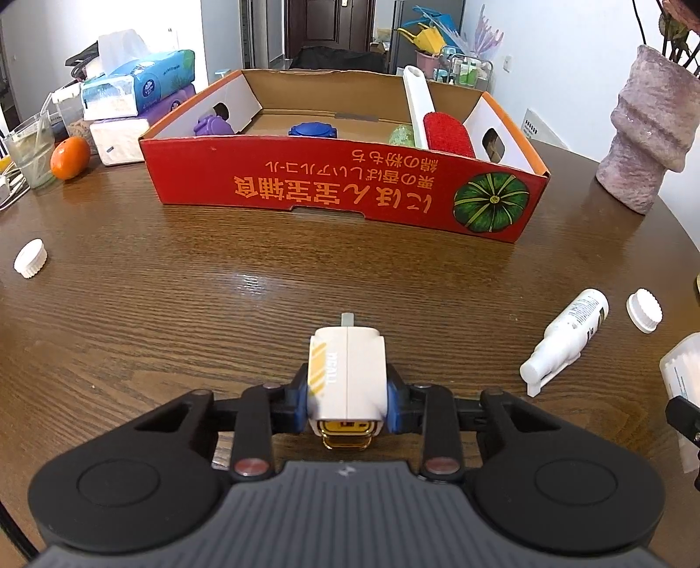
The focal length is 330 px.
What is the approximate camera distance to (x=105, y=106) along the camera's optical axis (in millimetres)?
259

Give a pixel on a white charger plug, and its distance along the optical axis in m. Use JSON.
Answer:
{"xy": [348, 376], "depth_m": 0.122}

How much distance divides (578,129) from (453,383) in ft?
3.530

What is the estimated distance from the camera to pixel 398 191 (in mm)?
230

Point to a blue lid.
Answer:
(313,130)

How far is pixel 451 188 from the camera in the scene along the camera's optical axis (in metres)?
0.220

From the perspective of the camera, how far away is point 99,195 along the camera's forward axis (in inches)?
11.09

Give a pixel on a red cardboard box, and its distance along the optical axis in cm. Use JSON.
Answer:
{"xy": [346, 192], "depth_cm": 23.7}

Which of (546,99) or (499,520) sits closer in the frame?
(499,520)

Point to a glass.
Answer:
(31, 149)

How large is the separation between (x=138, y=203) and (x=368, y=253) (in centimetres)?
23.2

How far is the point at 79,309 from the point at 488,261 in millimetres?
320

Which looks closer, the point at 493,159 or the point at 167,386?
the point at 167,386

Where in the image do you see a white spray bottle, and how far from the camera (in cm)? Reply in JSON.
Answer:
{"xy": [565, 337], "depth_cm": 16.5}

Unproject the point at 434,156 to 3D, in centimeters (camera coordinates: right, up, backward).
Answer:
(5.8, 9.0, -20.1)

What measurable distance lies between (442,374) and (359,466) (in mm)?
129

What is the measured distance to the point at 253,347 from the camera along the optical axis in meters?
0.182

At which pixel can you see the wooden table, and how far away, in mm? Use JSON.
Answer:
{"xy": [219, 284], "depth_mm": 210}

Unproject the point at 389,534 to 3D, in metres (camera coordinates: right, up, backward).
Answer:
(0.007, -0.039, -0.042)

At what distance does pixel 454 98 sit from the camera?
0.352m

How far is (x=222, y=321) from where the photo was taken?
19.2cm

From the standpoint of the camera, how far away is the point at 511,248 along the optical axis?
0.814 ft

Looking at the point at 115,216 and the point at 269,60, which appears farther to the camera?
the point at 269,60
